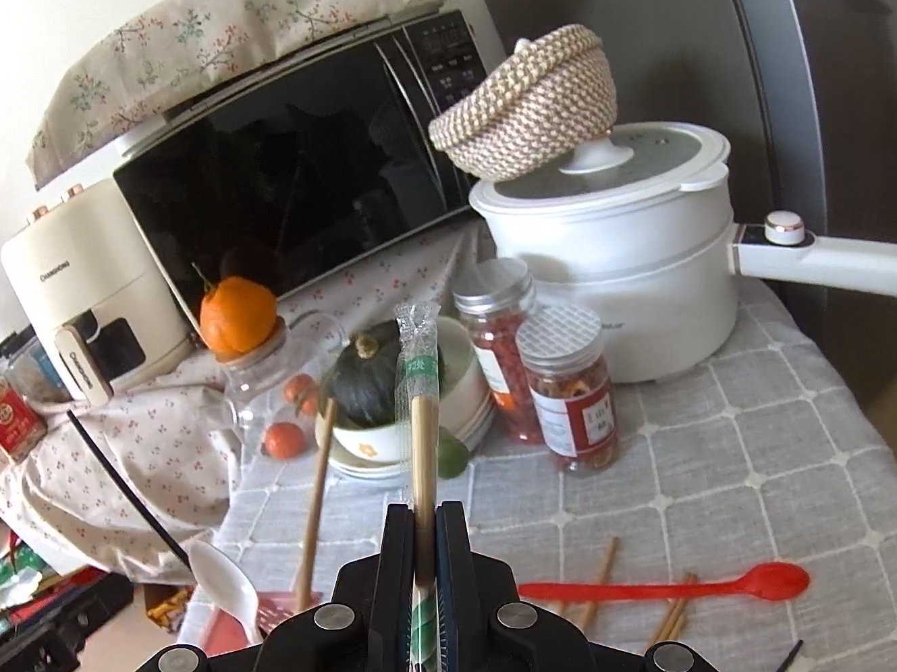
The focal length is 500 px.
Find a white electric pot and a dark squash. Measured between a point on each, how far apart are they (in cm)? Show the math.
White electric pot: pixel (626, 227), depth ≈ 31.4 cm
Dark squash: pixel (360, 380), depth ≈ 40.4 cm
Offset across the image ≈ 22.1 cm
Depth offset = 40.4 - 31.4 = 9.0 cm
Straight-line distance = √(offset across the image² + depth offset²) = √(22.1² + 9.0²) = 23.9 cm
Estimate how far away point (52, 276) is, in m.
0.514
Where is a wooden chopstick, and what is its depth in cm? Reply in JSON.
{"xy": [304, 583], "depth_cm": 23.5}
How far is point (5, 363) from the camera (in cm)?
60.6
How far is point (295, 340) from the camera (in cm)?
51.1
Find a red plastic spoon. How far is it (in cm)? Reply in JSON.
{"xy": [772, 581], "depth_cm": 22.4}
